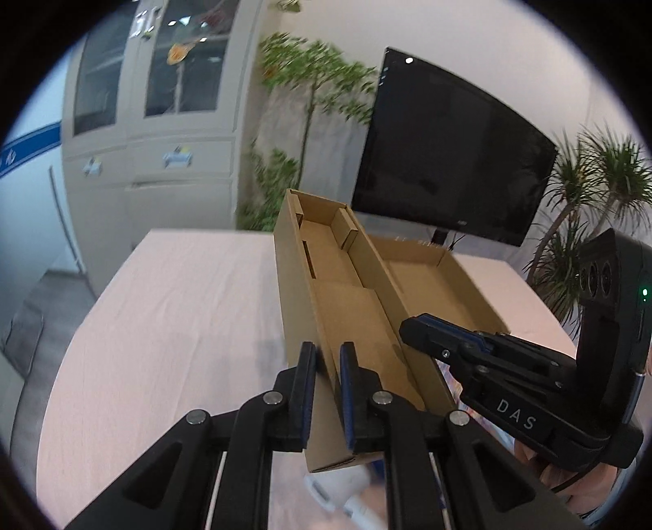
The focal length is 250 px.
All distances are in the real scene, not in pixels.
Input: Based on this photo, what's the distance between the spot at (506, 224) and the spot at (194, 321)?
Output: About 139.9 cm, straight-line.
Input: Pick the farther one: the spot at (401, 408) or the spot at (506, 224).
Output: That would be the spot at (506, 224).
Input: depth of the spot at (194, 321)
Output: Estimated at 40.2 cm.
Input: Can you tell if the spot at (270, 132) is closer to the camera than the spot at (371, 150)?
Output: No
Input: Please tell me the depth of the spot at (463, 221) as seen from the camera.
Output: Its depth is about 105.3 cm.
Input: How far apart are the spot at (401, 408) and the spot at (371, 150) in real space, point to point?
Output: Straight line: 98.7 cm.
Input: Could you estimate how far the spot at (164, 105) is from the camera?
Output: About 58.8 cm from the camera.
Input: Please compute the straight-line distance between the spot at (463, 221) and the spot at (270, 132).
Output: Best guess: 100.8 cm.
